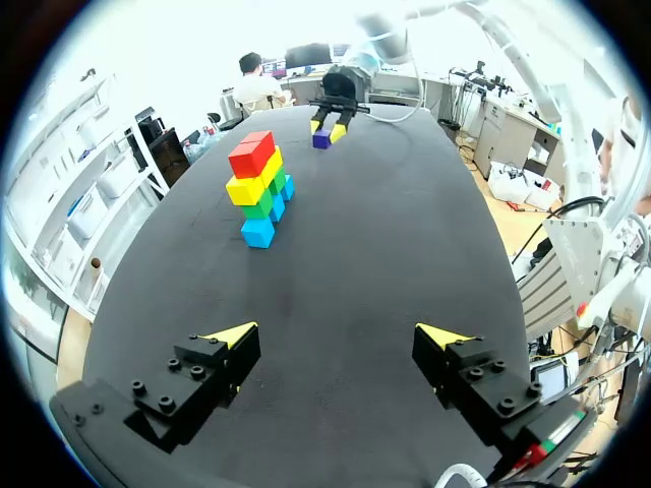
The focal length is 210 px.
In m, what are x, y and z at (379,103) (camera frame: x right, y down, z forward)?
(0.548, -1.803, 2.163)

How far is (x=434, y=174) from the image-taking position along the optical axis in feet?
1.152

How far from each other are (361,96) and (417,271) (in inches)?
15.51

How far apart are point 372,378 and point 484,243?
0.231 m

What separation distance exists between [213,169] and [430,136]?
1.800ft

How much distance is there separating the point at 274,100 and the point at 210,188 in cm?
187.5

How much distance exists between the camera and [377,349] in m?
0.183

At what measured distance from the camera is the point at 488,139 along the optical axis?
55.44 inches

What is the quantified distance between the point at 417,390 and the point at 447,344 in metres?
0.124

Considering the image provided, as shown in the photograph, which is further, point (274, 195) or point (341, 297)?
point (274, 195)

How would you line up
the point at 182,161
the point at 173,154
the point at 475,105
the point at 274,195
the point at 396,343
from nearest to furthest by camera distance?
the point at 396,343, the point at 274,195, the point at 173,154, the point at 182,161, the point at 475,105

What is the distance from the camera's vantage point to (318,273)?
0.239 meters

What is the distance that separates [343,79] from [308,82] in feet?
8.430

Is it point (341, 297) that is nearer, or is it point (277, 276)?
point (341, 297)

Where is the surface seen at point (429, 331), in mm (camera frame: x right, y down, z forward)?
(46, 40, 92)

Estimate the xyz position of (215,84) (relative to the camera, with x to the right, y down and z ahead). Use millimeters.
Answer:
(-1507, -2058, 1763)

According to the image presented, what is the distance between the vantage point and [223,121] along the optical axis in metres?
2.119

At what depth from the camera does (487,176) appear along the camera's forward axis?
1.539 metres

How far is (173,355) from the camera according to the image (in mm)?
176

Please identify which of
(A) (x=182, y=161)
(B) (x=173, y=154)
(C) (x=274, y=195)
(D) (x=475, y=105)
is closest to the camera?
(C) (x=274, y=195)

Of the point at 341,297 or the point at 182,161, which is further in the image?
the point at 182,161

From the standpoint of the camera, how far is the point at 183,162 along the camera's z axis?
4.829 ft

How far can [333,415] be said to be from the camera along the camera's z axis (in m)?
0.146
